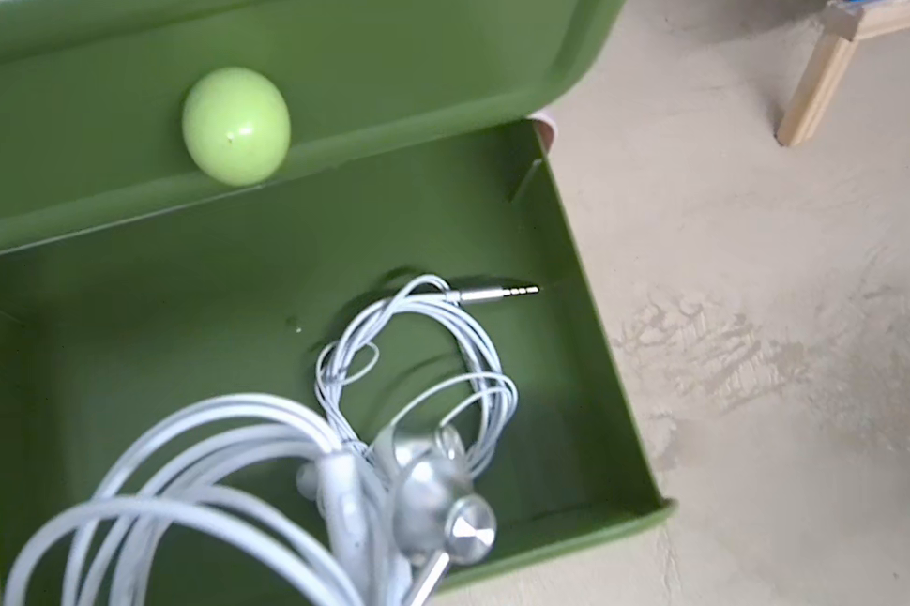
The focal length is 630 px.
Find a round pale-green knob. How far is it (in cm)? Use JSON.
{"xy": [234, 116], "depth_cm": 12.4}
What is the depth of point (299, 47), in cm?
12.5
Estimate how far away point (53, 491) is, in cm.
20.6
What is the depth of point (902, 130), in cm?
36.1
